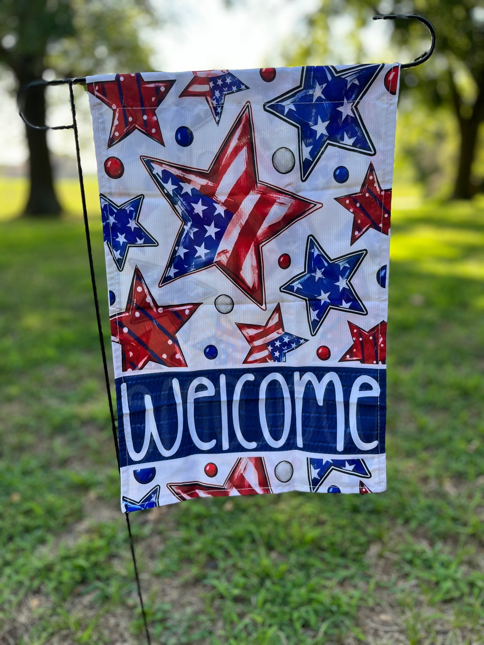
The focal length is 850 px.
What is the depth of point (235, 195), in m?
0.875
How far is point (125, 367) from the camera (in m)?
0.902
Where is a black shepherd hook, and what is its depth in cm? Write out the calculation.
Location: (81, 81)
Edges: (17, 100), (433, 36)
Span in pixels = √((433 − 17)² + (100 − 36)²) = 421 px
Actual span ≈ 43.0 cm
Depth = focal length × actual span / span in pixels = 850 × 43.0 / 421 = 86.8 cm
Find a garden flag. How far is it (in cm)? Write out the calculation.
Location: (248, 277)
Edges: (245, 71), (248, 493)
Span in pixels = √((248 − 245)² + (493 − 71)²) = 422 px
Actual span ≈ 44.5 cm
Depth = focal length × actual span / span in pixels = 850 × 44.5 / 422 = 89.6 cm
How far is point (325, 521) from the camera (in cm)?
127.5
